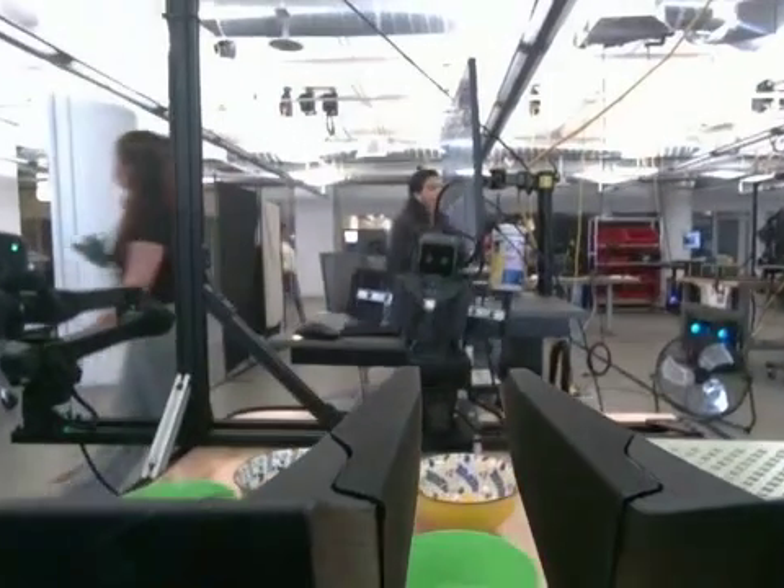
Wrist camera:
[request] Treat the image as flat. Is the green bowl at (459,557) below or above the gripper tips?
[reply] Below
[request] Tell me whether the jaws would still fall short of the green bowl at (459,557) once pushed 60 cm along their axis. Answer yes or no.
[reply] No
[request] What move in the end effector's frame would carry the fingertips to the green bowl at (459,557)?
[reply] Right by 2.8 cm, down by 30.3 cm, forward by 24.5 cm
